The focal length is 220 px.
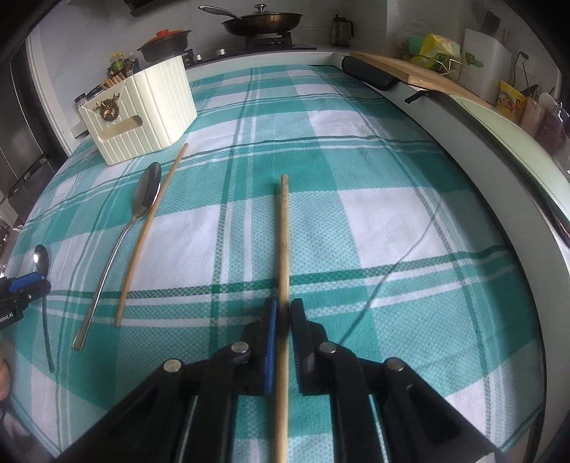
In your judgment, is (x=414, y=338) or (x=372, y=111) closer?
(x=414, y=338)

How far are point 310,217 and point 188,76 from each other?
67.0 cm

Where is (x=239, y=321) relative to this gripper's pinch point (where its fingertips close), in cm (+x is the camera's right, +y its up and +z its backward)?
(-2.7, -0.9, 0.2)

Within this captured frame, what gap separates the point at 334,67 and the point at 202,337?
728mm

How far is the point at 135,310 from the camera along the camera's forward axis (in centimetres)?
13.2

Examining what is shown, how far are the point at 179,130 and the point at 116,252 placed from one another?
205 mm

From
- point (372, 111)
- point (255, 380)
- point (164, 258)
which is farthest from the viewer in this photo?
point (372, 111)

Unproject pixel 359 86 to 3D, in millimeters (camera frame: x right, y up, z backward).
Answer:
(176, 357, -368)

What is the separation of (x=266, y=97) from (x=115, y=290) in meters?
0.381

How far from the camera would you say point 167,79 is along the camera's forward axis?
204mm

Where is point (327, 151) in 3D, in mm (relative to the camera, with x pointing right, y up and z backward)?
(49, 101, -215)

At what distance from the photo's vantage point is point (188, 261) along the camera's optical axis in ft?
0.502

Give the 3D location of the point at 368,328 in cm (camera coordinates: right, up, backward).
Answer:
(5.2, -4.9, -11.7)

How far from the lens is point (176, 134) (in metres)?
0.261

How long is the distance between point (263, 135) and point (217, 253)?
169mm

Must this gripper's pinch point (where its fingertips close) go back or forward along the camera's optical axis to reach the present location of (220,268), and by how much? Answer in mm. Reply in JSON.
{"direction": "forward", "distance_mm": 19}

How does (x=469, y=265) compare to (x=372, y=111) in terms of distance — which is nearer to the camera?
(x=469, y=265)

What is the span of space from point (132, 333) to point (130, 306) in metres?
0.022

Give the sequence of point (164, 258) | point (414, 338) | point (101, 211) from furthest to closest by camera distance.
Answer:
point (101, 211)
point (164, 258)
point (414, 338)

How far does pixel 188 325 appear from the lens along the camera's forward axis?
12.6 cm

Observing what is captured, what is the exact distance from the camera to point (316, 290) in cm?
13.4

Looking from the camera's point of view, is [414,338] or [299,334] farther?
[414,338]

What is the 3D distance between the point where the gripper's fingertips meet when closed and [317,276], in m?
0.030

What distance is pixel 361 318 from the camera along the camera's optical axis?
0.120m

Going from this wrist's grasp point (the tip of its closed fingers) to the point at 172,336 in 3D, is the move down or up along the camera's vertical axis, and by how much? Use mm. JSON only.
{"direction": "down", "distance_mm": 22}

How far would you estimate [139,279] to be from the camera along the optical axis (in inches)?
5.79

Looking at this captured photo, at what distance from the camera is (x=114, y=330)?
4.83 inches
